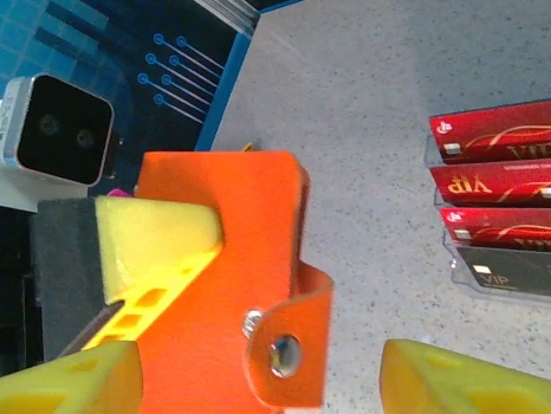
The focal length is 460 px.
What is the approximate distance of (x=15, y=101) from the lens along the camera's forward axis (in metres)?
0.18

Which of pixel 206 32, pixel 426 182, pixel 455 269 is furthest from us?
pixel 206 32

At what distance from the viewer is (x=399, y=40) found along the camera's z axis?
0.54 m

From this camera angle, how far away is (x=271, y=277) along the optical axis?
0.13 metres

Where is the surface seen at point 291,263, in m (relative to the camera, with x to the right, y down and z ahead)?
(0.004, 0.016, 0.131)

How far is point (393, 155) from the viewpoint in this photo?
1.620ft

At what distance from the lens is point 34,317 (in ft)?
0.53

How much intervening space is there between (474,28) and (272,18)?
0.39 m

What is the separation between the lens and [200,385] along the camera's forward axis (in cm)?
14.1

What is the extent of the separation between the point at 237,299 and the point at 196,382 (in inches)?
1.14

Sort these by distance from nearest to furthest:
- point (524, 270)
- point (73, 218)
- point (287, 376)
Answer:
point (287, 376) → point (73, 218) → point (524, 270)

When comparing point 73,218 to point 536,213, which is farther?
point 536,213

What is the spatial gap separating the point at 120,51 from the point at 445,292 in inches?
23.47

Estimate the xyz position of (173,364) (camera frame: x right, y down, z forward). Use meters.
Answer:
(-0.033, 0.050, 0.148)

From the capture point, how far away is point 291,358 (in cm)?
12.5

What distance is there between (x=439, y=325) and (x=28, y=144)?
0.35 meters

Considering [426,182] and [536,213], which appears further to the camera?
[426,182]

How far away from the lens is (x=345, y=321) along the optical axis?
0.47 metres

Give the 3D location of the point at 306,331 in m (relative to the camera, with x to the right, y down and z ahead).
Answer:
(0.008, 0.034, 0.128)

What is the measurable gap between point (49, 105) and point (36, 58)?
1.795 ft

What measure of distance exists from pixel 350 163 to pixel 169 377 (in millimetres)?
416

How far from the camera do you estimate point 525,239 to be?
1.074 ft

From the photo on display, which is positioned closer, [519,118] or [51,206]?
[51,206]
